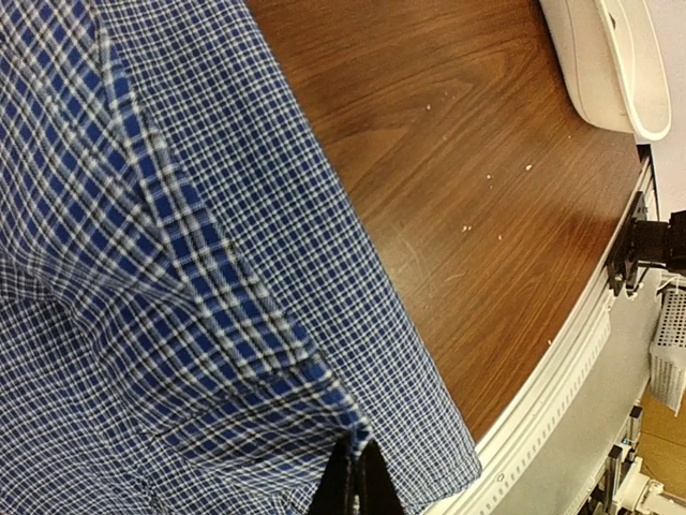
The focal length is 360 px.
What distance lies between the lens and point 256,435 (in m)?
0.100

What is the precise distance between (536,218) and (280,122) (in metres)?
0.246

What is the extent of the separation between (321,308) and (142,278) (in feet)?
0.348

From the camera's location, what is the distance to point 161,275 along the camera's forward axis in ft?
0.293

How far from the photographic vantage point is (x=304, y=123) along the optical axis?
6.79 inches

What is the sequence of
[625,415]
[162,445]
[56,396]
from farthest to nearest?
[625,415]
[162,445]
[56,396]

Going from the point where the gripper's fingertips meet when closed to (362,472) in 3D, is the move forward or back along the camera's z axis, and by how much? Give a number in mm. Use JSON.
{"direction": "back", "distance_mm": 19}

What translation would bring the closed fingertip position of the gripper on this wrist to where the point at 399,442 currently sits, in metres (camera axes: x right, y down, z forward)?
(0.031, 0.064, 0.129)

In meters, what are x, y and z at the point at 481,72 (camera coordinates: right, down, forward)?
(0.104, -0.157, 0.248)

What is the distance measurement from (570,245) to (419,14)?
278mm

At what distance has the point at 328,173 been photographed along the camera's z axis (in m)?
0.181

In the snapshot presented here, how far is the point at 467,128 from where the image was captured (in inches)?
9.62

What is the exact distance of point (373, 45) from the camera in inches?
7.81

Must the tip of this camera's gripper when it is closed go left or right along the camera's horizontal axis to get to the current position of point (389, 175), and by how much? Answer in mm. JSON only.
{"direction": "right", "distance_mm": 22}

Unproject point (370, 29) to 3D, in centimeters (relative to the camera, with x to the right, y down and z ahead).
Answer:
(1.2, -15.2, 19.6)

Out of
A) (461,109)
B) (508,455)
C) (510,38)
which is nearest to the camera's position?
(461,109)

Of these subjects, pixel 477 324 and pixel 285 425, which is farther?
pixel 477 324

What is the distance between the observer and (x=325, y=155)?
18.2cm

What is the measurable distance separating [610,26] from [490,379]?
353mm

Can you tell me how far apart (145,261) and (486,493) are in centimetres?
39.0

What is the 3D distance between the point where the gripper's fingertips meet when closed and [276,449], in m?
0.026

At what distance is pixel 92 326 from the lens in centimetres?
10.9

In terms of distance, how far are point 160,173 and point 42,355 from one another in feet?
0.377

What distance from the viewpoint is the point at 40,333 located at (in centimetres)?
11.6

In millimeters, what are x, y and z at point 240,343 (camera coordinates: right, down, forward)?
(-29, 20, 90)

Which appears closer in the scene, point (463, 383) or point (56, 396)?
point (56, 396)

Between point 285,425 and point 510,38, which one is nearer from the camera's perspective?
point 285,425
